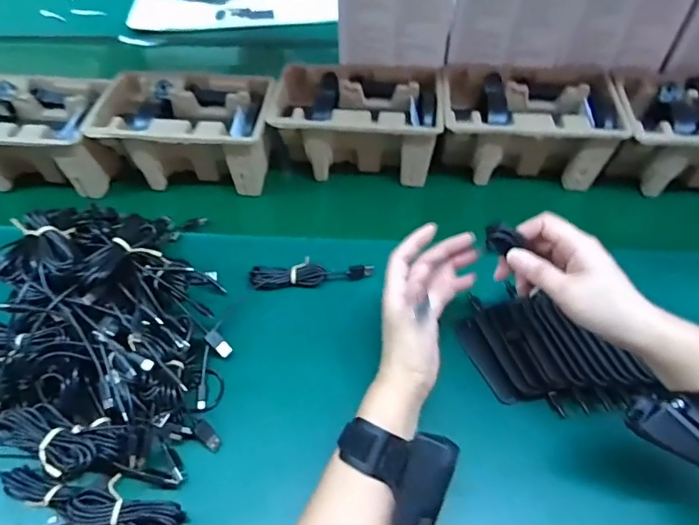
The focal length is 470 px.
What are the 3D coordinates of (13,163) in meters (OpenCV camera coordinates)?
(-0.477, -0.140, 0.650)

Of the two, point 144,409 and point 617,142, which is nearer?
point 144,409

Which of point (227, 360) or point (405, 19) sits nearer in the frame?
point (227, 360)

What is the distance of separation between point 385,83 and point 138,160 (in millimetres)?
352

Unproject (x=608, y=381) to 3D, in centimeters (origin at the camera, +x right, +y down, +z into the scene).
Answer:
(25.0, 11.4, 46.0)

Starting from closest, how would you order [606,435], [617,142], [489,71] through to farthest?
1. [606,435]
2. [617,142]
3. [489,71]

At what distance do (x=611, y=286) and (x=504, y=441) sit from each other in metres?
0.186

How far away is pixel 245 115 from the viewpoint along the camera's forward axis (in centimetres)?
60.5

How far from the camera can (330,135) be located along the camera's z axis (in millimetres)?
602

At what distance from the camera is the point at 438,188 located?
71.2cm

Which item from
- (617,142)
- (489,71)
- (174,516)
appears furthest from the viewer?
(489,71)

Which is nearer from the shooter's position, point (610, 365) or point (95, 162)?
point (610, 365)

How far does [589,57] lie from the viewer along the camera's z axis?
0.648m

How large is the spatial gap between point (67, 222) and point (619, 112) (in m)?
0.665

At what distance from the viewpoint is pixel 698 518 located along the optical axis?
423 millimetres

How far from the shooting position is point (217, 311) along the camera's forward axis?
519mm

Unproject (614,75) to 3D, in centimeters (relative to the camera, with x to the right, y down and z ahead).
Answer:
(36.1, -25.6, 63.8)

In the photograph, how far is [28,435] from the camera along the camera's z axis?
397mm

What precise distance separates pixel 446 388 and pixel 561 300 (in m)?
0.161

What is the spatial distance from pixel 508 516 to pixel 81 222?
50.6 cm

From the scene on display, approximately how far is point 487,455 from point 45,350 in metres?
0.422

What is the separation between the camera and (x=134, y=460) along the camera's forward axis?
0.417m

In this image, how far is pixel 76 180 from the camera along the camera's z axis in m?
0.625
